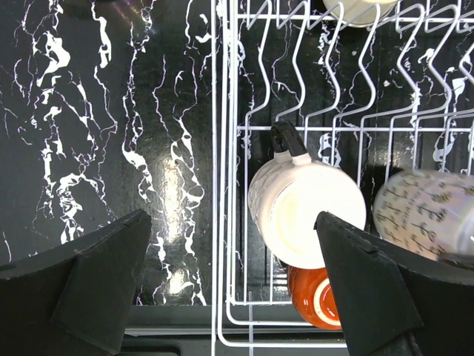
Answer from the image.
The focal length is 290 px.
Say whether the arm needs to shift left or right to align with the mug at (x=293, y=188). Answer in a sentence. For alignment with the mug at (x=293, y=188), the direction of travel is right.
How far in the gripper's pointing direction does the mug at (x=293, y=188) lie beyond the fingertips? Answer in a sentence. Counting only the direction the gripper points, the mug at (x=293, y=188) is ahead of the jaw tips by 0.052 m.
